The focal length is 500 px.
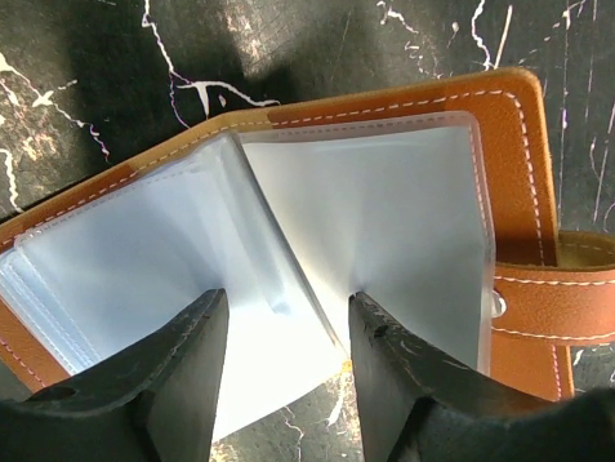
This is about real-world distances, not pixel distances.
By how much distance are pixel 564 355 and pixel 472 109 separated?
2.59 inches

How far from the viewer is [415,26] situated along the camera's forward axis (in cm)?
13.8

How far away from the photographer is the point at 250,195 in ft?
0.435

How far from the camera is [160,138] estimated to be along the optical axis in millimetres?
130

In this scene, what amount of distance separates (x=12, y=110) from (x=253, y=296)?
7.9 centimetres

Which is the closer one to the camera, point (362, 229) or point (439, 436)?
point (439, 436)

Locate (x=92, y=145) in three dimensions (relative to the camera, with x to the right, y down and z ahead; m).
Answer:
(-0.054, -0.022, 0.125)

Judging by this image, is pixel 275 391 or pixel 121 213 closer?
pixel 121 213

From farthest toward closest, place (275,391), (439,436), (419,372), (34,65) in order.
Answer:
(275,391) → (34,65) → (419,372) → (439,436)

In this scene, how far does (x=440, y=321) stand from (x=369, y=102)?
2.29 inches

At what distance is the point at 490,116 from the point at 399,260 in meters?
0.042

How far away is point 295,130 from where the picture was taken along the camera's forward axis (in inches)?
4.49

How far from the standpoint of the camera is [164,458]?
78mm

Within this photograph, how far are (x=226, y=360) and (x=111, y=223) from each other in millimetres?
57

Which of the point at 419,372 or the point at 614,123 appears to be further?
the point at 614,123

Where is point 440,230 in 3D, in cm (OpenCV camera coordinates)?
(2.9, 0.0, 11.1)

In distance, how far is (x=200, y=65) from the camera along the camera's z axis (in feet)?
0.410

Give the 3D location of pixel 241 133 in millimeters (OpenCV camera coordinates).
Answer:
(-17, -25, 127)

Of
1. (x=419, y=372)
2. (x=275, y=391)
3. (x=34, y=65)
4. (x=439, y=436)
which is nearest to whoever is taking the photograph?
(x=439, y=436)

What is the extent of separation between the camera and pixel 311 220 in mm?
130

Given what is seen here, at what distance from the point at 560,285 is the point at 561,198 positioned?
0.288ft

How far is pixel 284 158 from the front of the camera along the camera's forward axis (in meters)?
0.120

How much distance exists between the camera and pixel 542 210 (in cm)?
10.3
